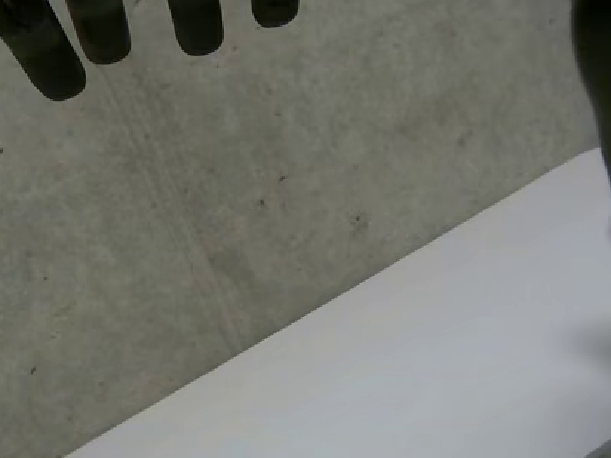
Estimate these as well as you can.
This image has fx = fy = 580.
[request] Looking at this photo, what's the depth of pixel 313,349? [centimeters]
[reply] It's about 61.7 centimeters away.
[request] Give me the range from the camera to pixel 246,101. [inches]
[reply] It's 27.0 inches away.
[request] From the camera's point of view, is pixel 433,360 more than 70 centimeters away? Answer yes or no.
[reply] no
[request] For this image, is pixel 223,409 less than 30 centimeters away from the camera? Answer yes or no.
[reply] no
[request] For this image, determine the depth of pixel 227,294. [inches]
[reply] Estimated at 27.1 inches.
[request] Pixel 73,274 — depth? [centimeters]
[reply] I'd estimate 60.9 centimeters.
